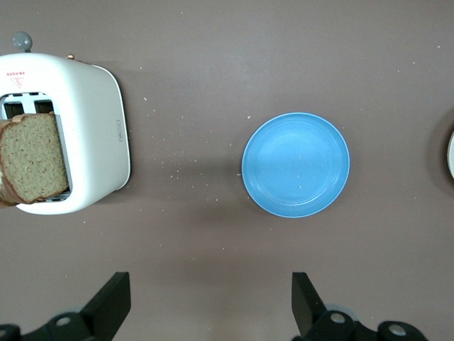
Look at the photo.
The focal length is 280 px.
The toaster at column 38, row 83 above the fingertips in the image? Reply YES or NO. YES
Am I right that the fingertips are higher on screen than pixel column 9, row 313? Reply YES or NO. YES
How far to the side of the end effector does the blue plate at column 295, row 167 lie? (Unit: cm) right 13.6 cm
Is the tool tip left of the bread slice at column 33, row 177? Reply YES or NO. NO
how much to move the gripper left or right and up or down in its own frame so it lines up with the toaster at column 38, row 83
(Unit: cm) left 23.6 cm and up 16.1 cm
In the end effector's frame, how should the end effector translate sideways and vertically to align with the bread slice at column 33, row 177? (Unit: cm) left 23.4 cm and up 4.2 cm
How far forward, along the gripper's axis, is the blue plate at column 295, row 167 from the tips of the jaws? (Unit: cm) 36.6 cm
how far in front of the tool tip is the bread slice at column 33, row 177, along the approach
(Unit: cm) 17.9 cm
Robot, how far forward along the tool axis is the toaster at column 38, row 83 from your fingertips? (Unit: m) 0.201 m
